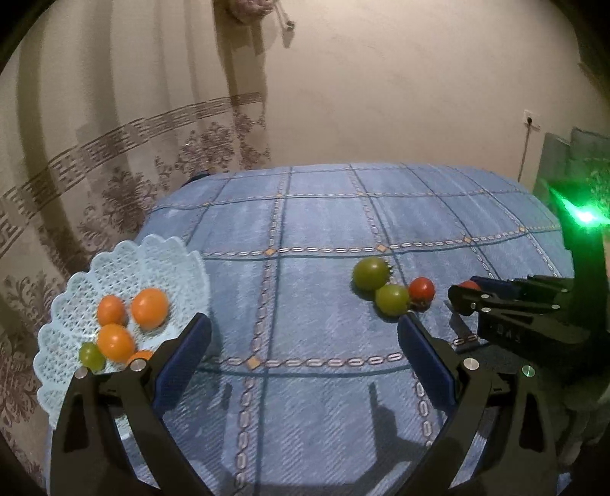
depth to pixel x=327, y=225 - 11.7in
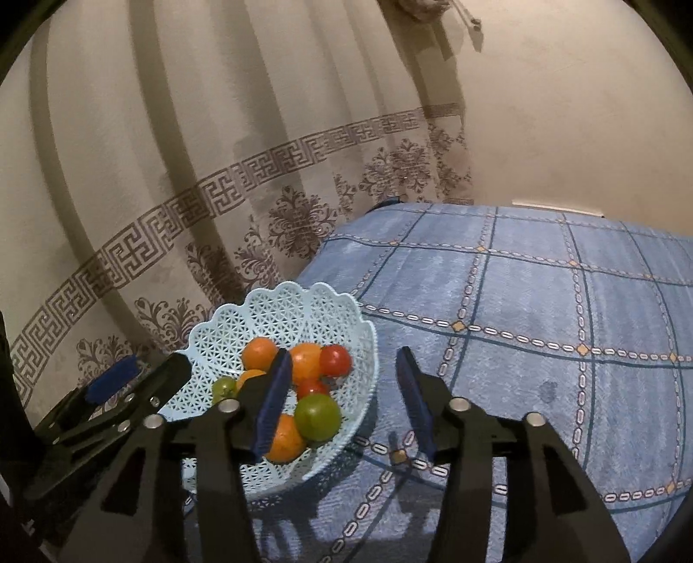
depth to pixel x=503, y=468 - 4.9in
